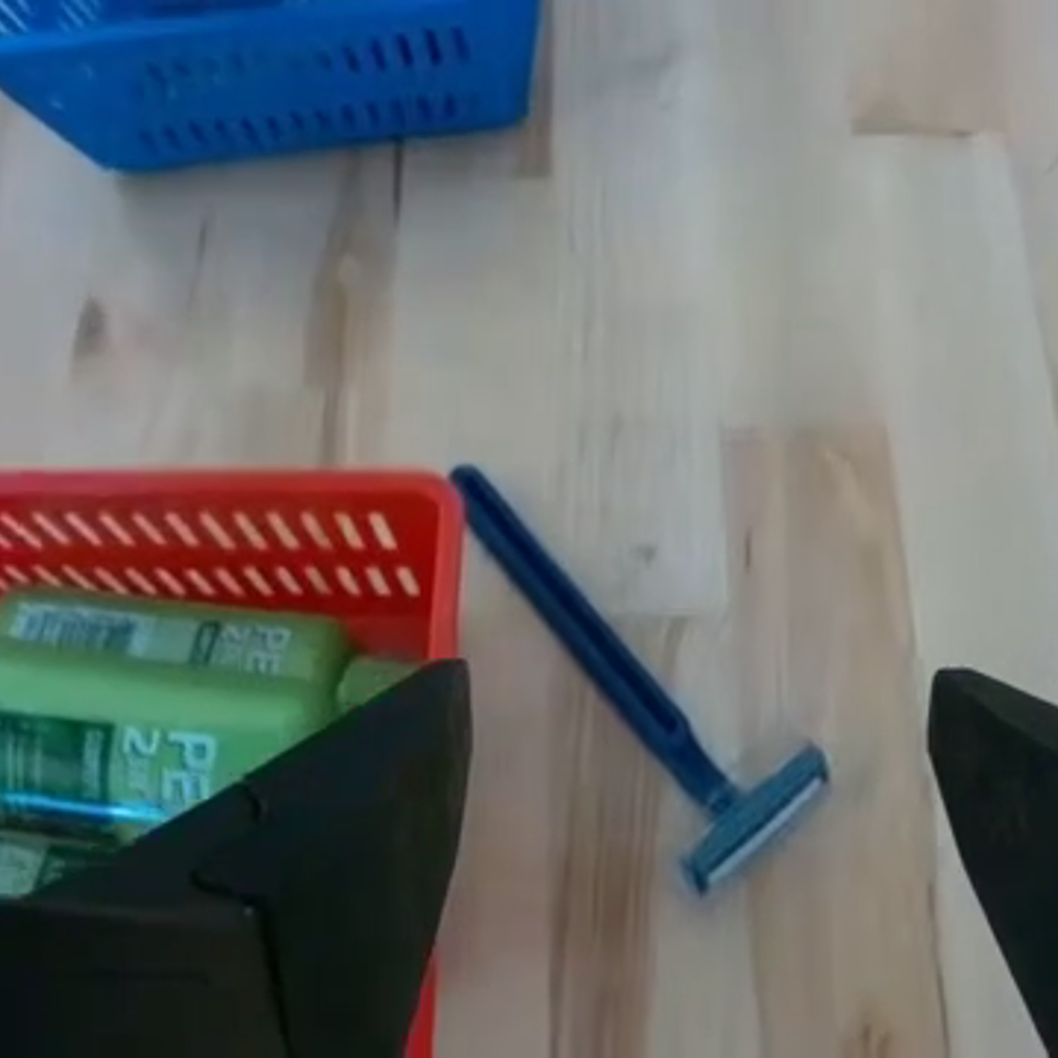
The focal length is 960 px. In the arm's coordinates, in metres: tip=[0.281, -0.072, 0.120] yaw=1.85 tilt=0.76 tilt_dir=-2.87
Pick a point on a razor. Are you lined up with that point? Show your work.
Razor: pixel (639, 692)
Spot straight below the gripper: (662, 820)
Gap right in the picture ≈ -0.005 m
Gap up in the picture ≈ 0.027 m
Picture right, in the arm's axes = (cos(yaw), sin(yaw)) = (cos(1.85), sin(1.85)) = (-0.276, 0.961)
Picture up, in the arm's axes = (-sin(yaw), cos(yaw)) = (-0.961, -0.276)
Move = gap right × picture right + gap up × picture up = -0.005 × (-0.276, 0.961) + 0.027 × (-0.961, -0.276) = (-0.025, -0.012) m
Target = tip + move = (0.281, -0.072) + (-0.025, -0.012) = (0.256, -0.084) m
Distance to move = √((-0.025)² + (-0.012)²) = 0.028 m
Lined up (within 0.02 m)? 0.028 ≥ 0.02, so no
